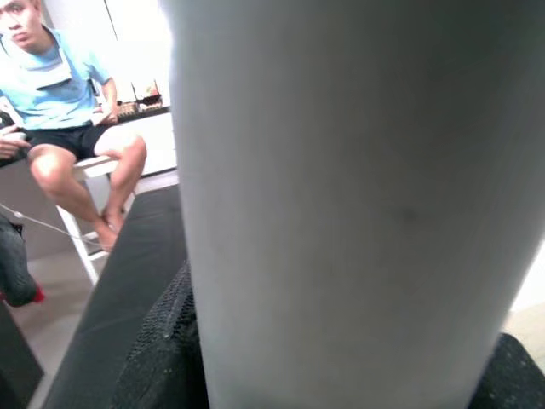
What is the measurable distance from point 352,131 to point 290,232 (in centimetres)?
1.8

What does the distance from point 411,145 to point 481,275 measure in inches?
1.03

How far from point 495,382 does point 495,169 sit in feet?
0.139

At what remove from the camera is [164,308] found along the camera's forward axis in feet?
0.227

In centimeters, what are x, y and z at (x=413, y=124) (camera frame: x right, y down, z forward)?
(2.0, -1.1, 4.9)

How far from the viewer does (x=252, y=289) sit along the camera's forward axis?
62 mm

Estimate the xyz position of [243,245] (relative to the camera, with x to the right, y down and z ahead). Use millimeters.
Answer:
(-5, 8, 60)

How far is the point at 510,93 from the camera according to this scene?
0.049 metres

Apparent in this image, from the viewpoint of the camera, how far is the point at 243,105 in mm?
53

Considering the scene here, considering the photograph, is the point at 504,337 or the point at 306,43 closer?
the point at 306,43

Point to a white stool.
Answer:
[75, 230]

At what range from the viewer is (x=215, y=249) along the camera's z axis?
64 millimetres

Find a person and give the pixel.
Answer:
(60,119)

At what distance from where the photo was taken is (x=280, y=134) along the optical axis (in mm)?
52

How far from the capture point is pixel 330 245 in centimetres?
5.5

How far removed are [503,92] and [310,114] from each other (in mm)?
28

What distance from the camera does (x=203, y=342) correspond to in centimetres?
6.4
